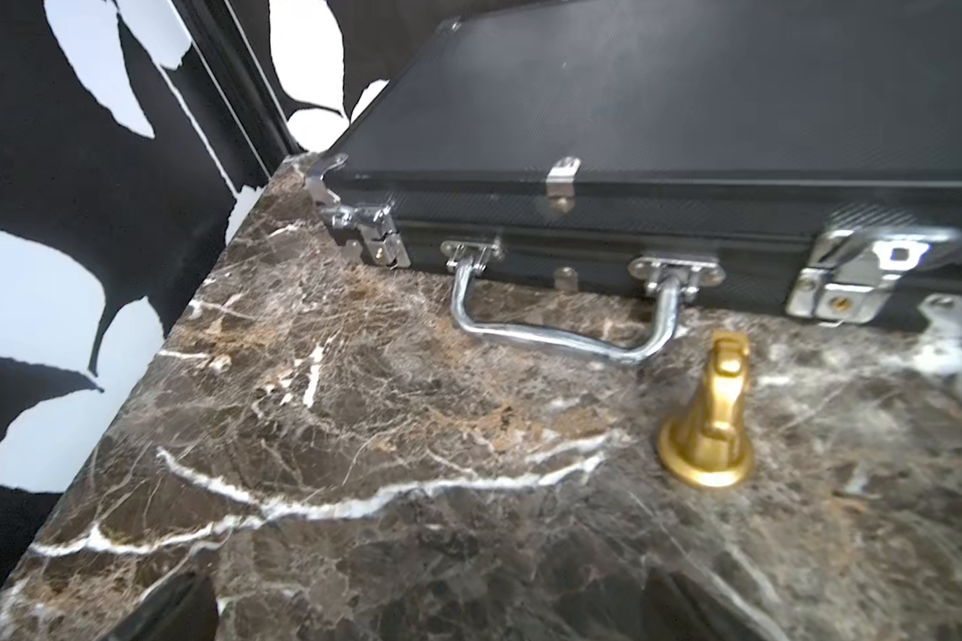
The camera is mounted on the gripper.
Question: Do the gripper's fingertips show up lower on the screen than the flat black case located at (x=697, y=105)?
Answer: Yes.

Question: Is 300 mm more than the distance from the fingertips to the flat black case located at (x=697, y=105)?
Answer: Yes.

